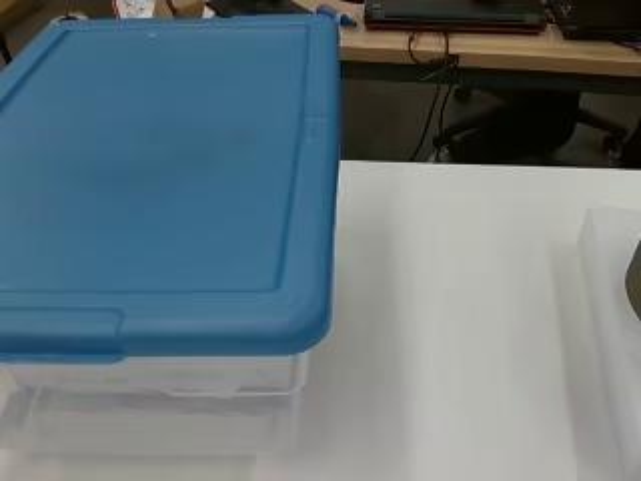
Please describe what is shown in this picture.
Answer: A clear plastic container with a blue lid rests on a white table, with part of another translucent container at the right and a wooden desk and a wheeled chair base in the background.
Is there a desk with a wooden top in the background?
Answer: Yes, a desk with a wooden top is visible in the background.
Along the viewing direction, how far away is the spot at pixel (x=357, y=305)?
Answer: ~0.600 meters
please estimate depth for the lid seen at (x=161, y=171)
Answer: ~0.419 meters
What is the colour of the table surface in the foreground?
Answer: The table surface in the foreground is white.
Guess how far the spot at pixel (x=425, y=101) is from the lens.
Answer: ~2.457 meters
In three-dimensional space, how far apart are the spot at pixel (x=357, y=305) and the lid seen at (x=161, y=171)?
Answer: ~0.258 meters
